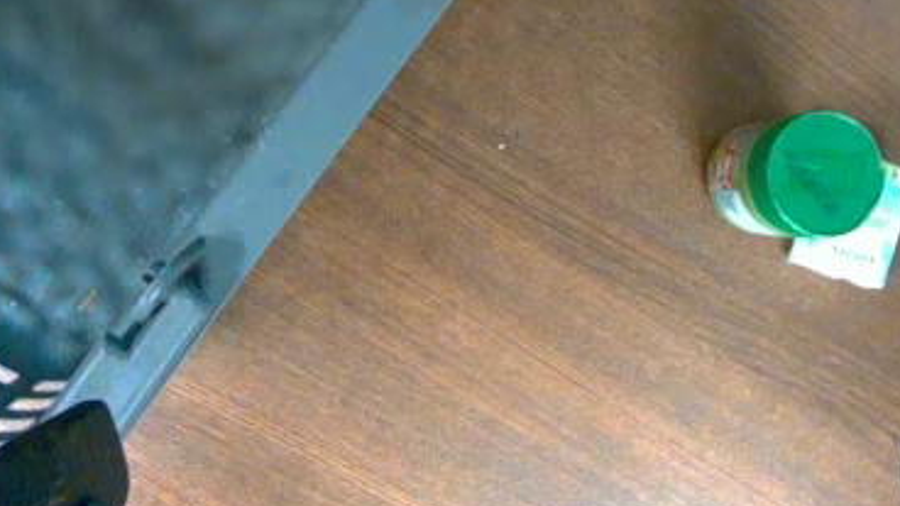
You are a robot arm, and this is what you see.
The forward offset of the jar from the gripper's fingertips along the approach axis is 29.2 cm.
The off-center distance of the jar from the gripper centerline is 14.2 cm right.
